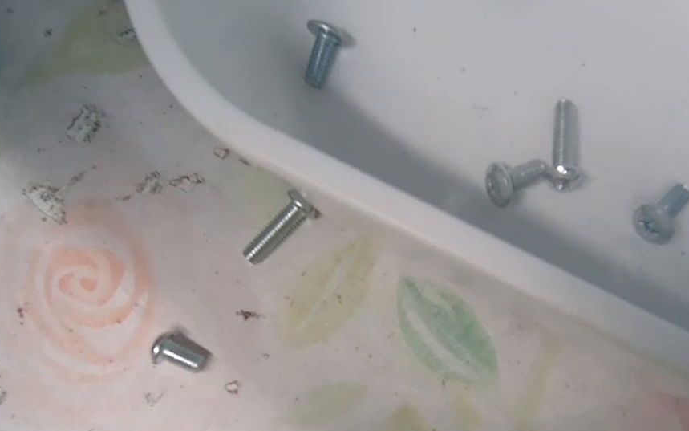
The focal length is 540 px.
[request] Compute the depth of the spot at pixel x=277, y=55 in camera coordinates.
[reply] 18 centimetres.
[request] Judge whether the spot at pixel x=669, y=41 lies more than 40 centimetres away from the camera. Write 1 for yes and 0 for no.
[reply] 0
[request] i need the depth for the spot at pixel x=376, y=312
[reply] 15 centimetres.
[request] Estimate the distance from the camera to the spot at pixel x=441, y=303.
[reply] 15 centimetres.
[request] Depth of the spot at pixel x=614, y=87 from the viewer?
[reply] 16 centimetres.
[request] I need to know: is the spot at pixel x=4, y=396 over 10 centimetres from the camera? Write 1 for yes and 0 for no.
[reply] 1
